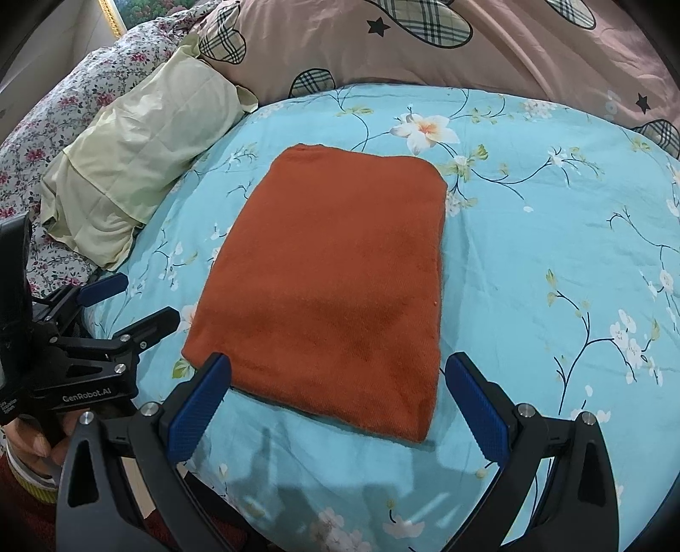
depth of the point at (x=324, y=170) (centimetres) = 30
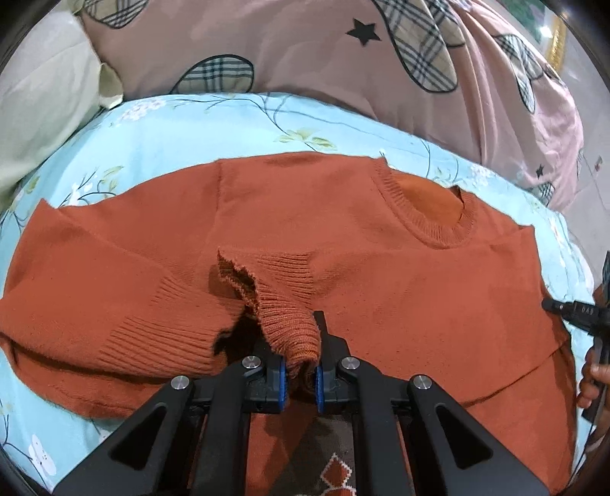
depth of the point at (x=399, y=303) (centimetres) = 16
